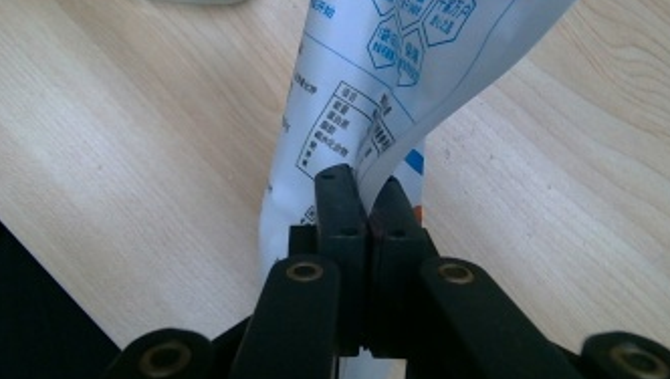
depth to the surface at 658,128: 23.2 centimeters.
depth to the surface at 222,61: 21.6 centimeters.
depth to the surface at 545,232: 22.4 centimeters.
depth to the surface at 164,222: 20.9 centimeters.
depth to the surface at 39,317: 25.3 centimeters.
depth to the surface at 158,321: 20.6 centimeters.
